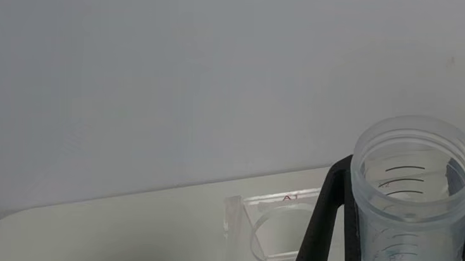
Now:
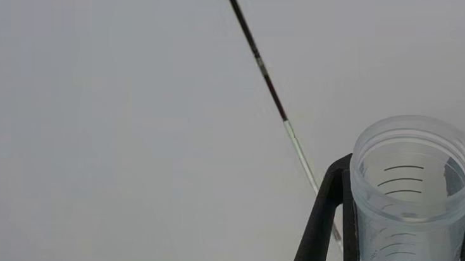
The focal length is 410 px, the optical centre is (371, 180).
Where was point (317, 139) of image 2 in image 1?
out of view
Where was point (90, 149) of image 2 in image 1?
out of view
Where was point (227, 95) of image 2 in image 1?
out of view
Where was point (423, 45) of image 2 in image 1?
out of view
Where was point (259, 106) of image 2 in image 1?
out of view
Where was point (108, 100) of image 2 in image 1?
out of view
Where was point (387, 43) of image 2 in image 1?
out of view
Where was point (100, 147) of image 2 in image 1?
out of view
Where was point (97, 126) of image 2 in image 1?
out of view
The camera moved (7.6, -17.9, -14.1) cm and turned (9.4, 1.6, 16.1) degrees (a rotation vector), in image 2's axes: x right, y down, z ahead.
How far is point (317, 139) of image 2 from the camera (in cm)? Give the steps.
In image 1: out of view, so can't triangulate
Depth by eye ≈ 29.8 cm
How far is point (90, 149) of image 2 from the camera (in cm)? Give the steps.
In image 1: out of view, so can't triangulate
Depth by eye ≈ 24.8 cm
